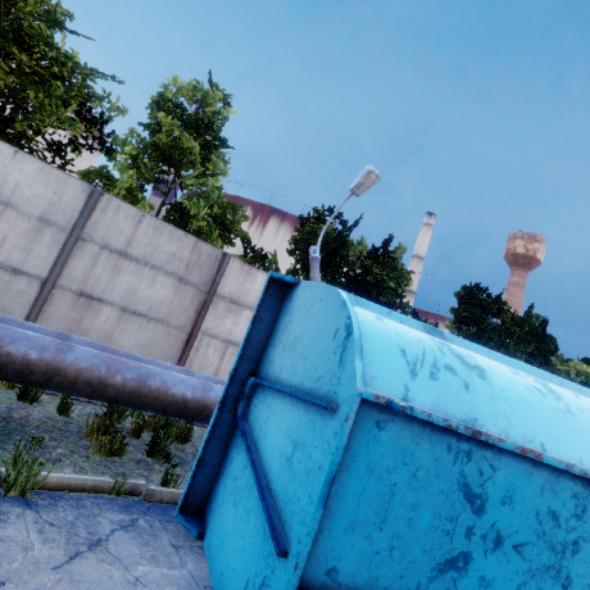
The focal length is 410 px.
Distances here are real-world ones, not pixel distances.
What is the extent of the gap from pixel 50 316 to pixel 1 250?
135 cm

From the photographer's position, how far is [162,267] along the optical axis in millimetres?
8392

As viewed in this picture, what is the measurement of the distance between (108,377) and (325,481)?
3520 mm

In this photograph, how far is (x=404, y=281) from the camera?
17.0 meters

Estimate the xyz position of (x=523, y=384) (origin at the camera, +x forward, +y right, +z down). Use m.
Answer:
(3.68, 2.02, 0.77)

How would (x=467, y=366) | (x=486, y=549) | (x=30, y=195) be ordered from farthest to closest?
(x=30, y=195), (x=467, y=366), (x=486, y=549)

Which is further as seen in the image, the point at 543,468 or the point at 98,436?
the point at 98,436

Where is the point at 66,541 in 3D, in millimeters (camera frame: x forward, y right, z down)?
(3678, -1916, 2042)

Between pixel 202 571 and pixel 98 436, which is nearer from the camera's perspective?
pixel 202 571

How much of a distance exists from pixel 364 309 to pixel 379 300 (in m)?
14.8

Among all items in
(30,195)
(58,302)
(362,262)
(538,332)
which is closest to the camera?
(30,195)

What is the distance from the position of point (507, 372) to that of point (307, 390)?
1858 mm

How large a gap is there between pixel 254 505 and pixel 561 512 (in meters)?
2.36

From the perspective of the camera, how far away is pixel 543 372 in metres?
4.43

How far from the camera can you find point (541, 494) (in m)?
3.18

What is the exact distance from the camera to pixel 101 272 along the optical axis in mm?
7778

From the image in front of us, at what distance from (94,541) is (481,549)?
3185 mm

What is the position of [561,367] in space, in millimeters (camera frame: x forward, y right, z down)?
(27734, 17780, 4683)

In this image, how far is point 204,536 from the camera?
14.4 feet

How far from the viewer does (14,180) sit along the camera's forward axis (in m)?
6.81

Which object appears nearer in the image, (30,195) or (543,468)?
(543,468)

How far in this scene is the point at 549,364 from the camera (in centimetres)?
1996

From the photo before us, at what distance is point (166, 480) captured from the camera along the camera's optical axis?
17.9 feet
